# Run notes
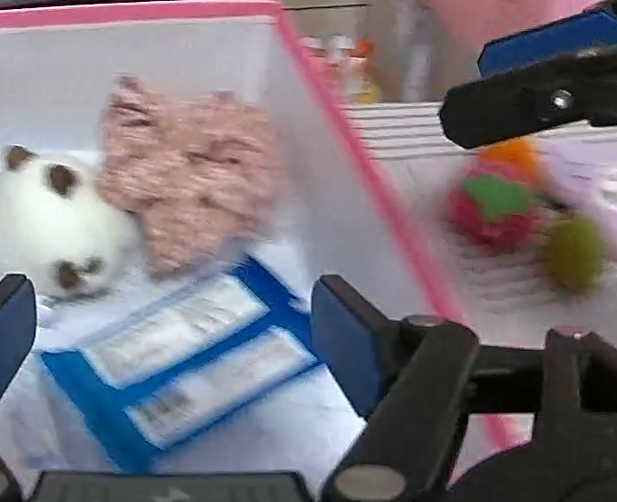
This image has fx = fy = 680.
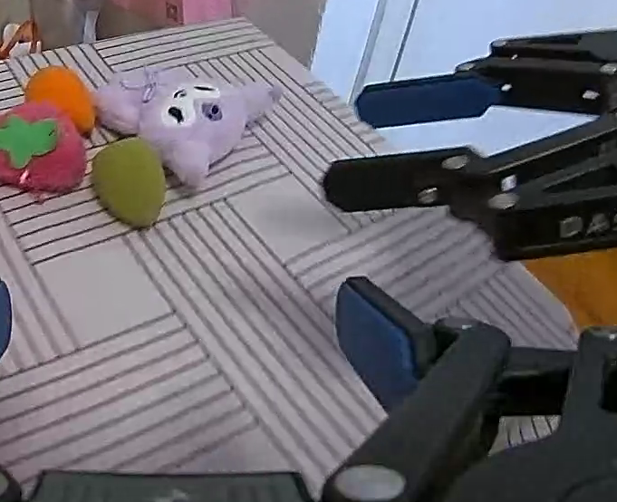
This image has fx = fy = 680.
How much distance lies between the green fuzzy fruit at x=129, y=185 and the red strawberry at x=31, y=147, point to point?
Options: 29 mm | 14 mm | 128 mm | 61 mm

61 mm

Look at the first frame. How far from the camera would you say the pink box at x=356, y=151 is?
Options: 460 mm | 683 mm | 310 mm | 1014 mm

310 mm

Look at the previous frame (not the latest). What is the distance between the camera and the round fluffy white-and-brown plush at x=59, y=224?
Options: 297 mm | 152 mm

297 mm

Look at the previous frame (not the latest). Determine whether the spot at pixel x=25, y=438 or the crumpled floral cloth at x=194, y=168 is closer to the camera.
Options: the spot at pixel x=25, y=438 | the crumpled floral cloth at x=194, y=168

the spot at pixel x=25, y=438

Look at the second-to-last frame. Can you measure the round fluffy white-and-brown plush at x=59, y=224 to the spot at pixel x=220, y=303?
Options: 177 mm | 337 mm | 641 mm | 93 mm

93 mm

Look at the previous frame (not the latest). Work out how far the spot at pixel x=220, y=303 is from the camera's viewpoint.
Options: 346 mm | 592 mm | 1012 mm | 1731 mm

346 mm

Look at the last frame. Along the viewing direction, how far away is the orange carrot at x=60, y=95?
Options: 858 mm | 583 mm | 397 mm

397 mm

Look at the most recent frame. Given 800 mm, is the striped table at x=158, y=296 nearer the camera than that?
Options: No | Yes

Yes

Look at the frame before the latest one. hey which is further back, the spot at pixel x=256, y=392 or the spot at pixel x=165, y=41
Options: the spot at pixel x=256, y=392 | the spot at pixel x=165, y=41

the spot at pixel x=165, y=41

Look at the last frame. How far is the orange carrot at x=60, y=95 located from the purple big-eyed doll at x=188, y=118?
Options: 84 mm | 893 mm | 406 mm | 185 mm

84 mm

